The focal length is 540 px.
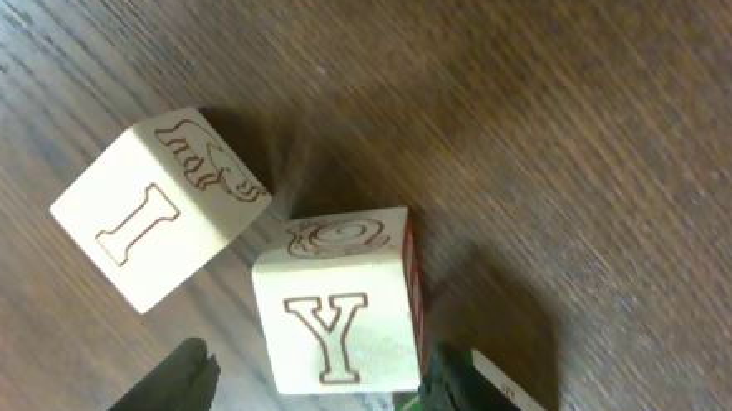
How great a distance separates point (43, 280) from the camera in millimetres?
150

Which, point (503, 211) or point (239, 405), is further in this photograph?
point (239, 405)

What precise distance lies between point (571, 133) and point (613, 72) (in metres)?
0.015

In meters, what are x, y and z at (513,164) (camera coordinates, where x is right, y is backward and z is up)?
(0.033, -0.125, 0.009)

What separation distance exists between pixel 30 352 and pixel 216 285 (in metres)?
0.068

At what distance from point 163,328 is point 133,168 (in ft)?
0.210

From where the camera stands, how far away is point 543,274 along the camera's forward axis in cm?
13.2

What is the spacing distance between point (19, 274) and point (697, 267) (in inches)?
6.97

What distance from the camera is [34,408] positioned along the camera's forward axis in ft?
0.539

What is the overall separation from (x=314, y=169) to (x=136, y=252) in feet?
0.149

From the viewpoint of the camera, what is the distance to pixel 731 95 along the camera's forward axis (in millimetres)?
116

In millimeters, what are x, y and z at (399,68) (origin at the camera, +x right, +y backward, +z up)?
(7, -121, 31)

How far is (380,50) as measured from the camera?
0.396 feet

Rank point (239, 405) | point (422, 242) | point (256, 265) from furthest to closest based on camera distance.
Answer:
point (239, 405)
point (422, 242)
point (256, 265)

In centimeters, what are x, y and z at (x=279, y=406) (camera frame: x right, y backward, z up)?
(-2.4, -15.2, -5.6)

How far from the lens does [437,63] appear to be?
0.120 meters

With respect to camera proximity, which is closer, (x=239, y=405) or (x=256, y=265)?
(x=256, y=265)

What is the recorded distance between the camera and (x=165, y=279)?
0.360 ft

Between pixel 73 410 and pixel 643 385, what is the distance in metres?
0.160

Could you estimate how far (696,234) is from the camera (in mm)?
126

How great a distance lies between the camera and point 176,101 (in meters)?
0.130

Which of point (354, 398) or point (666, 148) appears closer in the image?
point (666, 148)

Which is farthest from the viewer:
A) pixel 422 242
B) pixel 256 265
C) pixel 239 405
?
pixel 239 405
